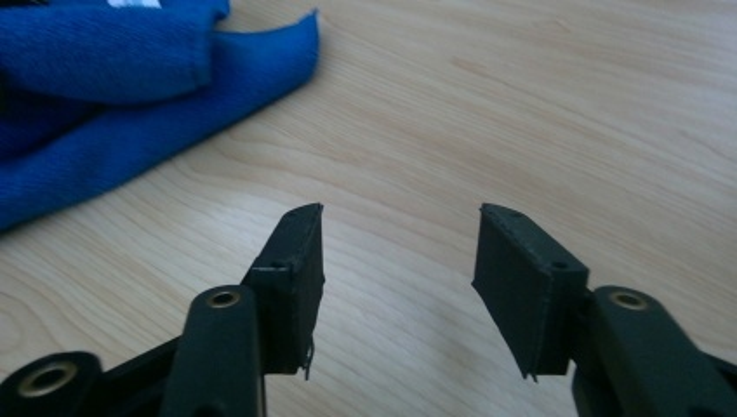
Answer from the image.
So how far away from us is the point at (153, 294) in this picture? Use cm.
15 cm
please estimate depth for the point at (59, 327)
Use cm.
14 cm
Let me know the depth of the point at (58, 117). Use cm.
17 cm
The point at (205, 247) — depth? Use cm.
16 cm
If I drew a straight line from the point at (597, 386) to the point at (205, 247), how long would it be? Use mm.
144 mm
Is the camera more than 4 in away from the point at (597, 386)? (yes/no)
no
